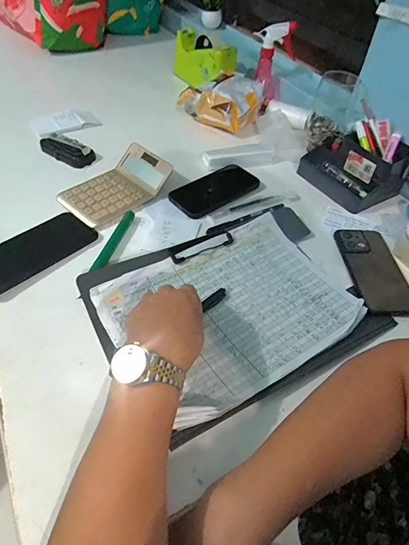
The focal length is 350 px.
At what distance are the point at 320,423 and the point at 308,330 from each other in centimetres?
13.2

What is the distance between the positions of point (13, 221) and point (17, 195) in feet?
0.226

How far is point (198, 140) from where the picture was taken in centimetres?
72.1

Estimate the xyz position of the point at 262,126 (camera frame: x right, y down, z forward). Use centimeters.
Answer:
(12.6, -31.5, 75.8)

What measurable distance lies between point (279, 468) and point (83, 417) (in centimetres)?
19.9

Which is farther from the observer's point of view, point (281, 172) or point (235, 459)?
point (281, 172)

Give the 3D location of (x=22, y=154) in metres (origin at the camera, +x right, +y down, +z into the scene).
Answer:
(-0.335, -0.217, 0.657)

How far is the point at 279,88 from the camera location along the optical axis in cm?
83.0

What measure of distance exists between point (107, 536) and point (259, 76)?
0.904 meters

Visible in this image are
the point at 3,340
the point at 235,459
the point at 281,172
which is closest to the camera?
the point at 235,459

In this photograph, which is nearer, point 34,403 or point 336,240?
point 34,403

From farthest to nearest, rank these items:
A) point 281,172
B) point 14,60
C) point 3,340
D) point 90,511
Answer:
point 14,60, point 281,172, point 3,340, point 90,511

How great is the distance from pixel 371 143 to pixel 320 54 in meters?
0.384

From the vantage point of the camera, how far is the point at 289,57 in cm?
79.6

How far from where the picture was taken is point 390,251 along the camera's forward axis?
1.743 feet

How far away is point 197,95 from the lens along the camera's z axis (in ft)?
2.422

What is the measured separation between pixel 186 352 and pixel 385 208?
489mm

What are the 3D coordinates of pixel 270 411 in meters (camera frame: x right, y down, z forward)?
(0.069, 0.145, 0.369)

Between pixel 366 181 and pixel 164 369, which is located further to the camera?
pixel 366 181

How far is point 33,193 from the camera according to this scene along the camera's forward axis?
1.957 ft

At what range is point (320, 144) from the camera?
0.696m

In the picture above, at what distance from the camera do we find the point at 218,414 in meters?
0.344

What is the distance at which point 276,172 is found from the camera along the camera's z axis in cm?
65.9
